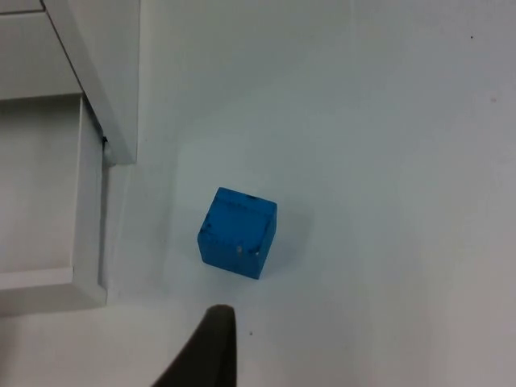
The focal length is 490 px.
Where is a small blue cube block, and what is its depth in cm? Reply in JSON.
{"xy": [237, 231], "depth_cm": 37.6}
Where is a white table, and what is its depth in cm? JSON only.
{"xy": [386, 161], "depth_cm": 47.0}
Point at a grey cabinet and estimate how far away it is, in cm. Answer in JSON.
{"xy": [97, 72], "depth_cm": 36.7}
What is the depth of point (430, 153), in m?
0.473
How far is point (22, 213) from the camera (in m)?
0.446
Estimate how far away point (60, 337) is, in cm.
38.7
